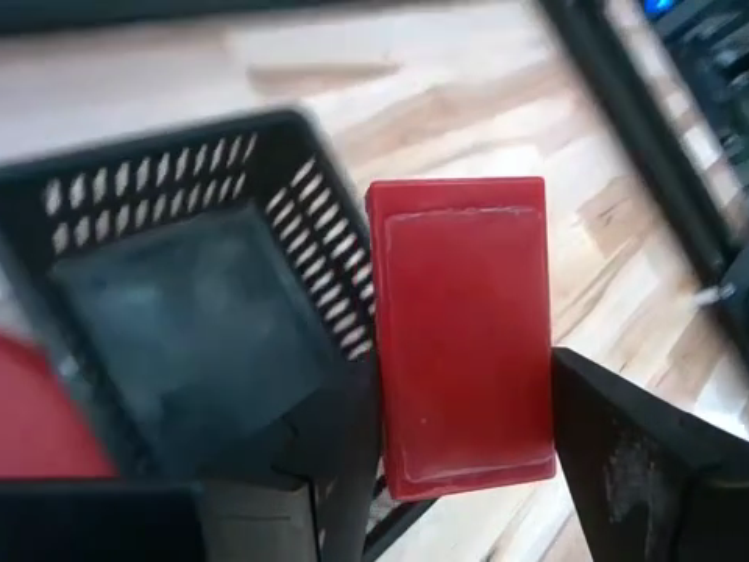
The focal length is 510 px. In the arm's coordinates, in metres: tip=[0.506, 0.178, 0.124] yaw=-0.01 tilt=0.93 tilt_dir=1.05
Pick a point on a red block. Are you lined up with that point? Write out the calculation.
Red block: pixel (457, 337)
Spot straight below the gripper: (469, 374)
Offset right in the picture ≈ -0.012 m
Offset up in the picture ≈ 0.003 m
Picture right, in the arm's axes = (cos(yaw), sin(yaw)) = (cos(-0.01), sin(-0.01)) = (1.000, -0.010)
Picture up, in the arm's axes = (-sin(yaw), cos(yaw)) = (0.010, 1.000)
Move = offset right · picture right + offset up · picture up = -0.012 · (1.000, -0.010) + 0.003 · (0.010, 1.000) = (-0.012, 0.003) m
Goal = tip + move = (0.506, 0.178) + (-0.012, 0.003) = (0.494, 0.181) m
Distance to move = √((-0.012)² + 0.003²) = 0.012 m
Lined up (within 0.02 m)? 0.012 < 0.02, so yes
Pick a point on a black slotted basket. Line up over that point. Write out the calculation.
Black slotted basket: pixel (188, 297)
Spot straight below the gripper: (469, 374)
Offset right in the picture ≈ -0.045 m
Offset up in the picture ≈ 0.053 m
Picture right, in the arm's axes = (cos(yaw), sin(yaw)) = (cos(-0.01), sin(-0.01)) = (1.000, -0.010)
Picture up, in the arm's axes = (-sin(yaw), cos(yaw)) = (0.010, 1.000)
Move = offset right · picture right + offset up · picture up = -0.045 · (1.000, -0.010) + 0.053 · (0.010, 1.000) = (-0.044, 0.053) m
Goal = tip + move = (0.506, 0.178) + (-0.044, 0.053) = (0.462, 0.231) m
Distance to move = √((-0.044)² + 0.053²) = 0.069 m
Lined up before the move (within 0.02 m)? 0.069 ≥ 0.02, so no
